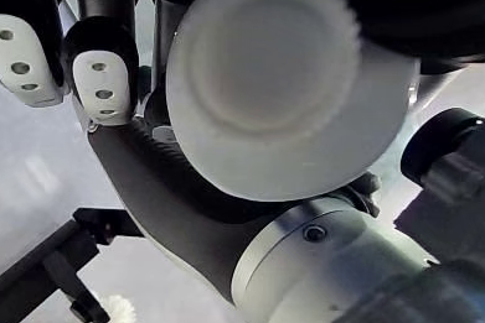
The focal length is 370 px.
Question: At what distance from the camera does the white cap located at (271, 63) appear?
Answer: 65 mm.

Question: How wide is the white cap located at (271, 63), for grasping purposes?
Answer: 44 mm.

